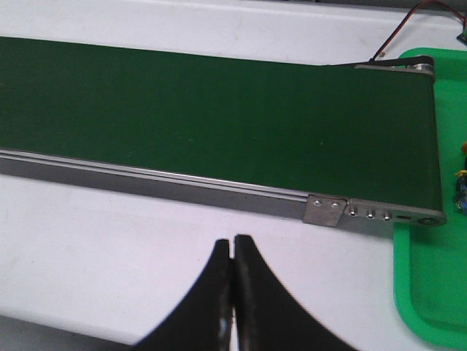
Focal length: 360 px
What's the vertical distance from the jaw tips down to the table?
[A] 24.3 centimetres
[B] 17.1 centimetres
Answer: [A]
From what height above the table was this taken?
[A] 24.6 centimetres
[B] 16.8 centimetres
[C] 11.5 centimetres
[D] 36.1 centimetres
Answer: [D]
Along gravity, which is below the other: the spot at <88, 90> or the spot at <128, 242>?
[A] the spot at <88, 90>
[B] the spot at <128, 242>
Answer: [B]
